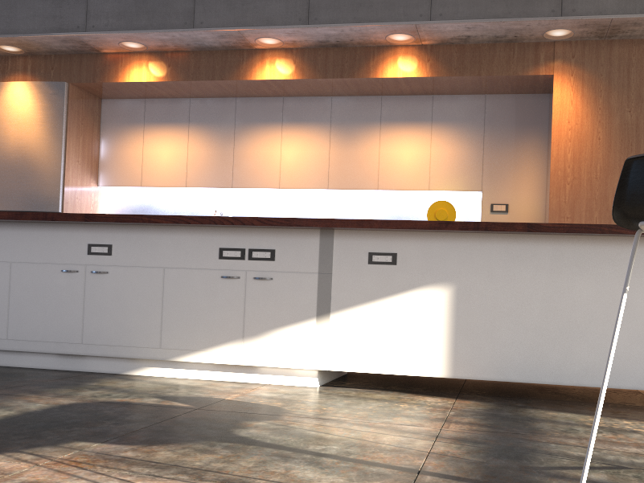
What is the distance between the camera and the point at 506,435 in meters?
2.81

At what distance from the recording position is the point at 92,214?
4.33 metres

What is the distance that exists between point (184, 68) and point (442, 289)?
3.90 metres

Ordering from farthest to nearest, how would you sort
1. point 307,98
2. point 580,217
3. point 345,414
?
point 307,98, point 580,217, point 345,414

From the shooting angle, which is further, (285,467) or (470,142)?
(470,142)

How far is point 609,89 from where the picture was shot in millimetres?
5755

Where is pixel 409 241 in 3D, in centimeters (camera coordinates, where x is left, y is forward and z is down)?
(-49, 396, 0)

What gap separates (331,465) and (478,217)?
15.8 ft

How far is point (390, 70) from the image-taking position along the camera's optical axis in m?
6.25

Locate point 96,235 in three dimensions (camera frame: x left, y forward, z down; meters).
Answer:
(1.37, 4.45, -0.04)

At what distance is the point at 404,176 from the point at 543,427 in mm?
3964

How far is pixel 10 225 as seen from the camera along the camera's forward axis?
4609mm

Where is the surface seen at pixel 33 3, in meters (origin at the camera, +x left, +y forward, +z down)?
(2.54, 6.61, -2.09)

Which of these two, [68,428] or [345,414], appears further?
[345,414]

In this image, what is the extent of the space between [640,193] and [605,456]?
153 centimetres

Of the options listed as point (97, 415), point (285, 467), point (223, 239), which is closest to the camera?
point (285, 467)

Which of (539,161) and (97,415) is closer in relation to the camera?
(97,415)

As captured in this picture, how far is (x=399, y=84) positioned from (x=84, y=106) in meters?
3.14

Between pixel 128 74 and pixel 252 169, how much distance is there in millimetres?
1426

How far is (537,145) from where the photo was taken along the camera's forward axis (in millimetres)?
6406

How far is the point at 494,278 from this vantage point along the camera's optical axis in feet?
12.5

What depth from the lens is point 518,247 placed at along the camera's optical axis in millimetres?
3805

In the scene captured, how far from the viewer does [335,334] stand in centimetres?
402
